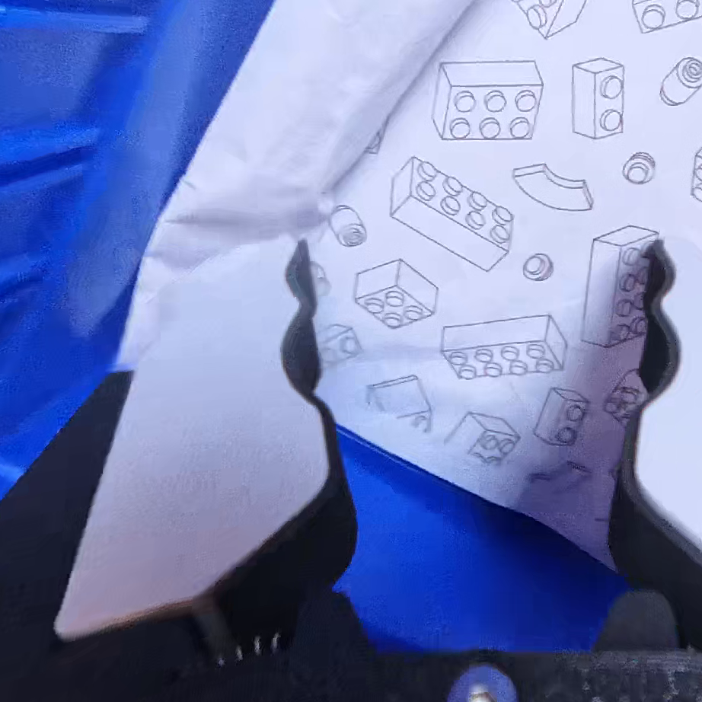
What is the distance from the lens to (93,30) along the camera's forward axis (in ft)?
0.26

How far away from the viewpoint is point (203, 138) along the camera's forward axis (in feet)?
0.39

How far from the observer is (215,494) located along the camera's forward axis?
0.08 m

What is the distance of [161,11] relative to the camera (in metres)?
0.09

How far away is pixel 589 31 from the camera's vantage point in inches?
4.45

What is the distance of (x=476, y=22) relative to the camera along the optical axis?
4.59 inches

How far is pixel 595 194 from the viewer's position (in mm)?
127

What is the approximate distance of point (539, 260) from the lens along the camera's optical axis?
0.455 feet

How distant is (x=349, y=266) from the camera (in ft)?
0.50

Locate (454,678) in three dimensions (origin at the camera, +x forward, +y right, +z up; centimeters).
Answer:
(5.4, 1.0, -2.7)
